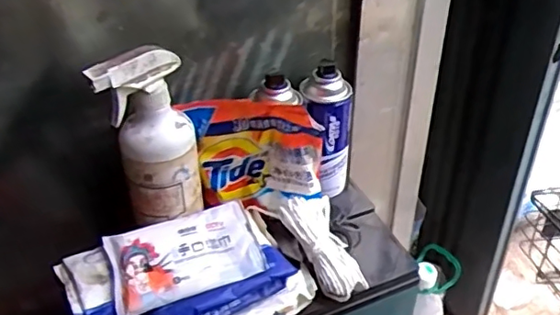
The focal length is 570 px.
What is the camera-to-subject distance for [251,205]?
0.63 m

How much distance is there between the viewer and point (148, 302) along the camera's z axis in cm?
50.1

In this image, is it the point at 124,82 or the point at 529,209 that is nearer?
the point at 124,82

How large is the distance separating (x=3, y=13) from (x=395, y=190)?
23.20 inches

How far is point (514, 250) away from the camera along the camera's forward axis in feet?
4.38

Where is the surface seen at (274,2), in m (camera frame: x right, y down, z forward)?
(-0.006, -0.164, 0.592)

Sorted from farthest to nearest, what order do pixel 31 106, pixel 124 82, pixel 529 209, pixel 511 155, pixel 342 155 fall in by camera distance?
pixel 529 209, pixel 511 155, pixel 342 155, pixel 31 106, pixel 124 82

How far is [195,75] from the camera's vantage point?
584mm

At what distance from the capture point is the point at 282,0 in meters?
0.59

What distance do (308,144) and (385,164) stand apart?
0.919 ft

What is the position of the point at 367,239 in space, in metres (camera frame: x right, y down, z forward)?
(0.102, 0.095, 0.655)

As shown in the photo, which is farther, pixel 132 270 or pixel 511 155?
pixel 511 155

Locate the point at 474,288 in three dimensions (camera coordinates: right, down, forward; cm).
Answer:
(36.2, 24.5, 104.2)

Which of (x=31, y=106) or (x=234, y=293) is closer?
(x=234, y=293)

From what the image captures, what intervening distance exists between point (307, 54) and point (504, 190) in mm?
487

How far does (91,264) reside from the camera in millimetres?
531

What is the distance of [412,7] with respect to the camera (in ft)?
2.13

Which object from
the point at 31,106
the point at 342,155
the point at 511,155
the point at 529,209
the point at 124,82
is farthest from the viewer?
the point at 529,209

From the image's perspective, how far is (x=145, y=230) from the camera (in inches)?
21.57

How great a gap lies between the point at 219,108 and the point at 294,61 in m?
0.11

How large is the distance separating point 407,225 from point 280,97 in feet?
1.41

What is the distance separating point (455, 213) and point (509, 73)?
29.4 cm

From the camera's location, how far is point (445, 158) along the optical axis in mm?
1051
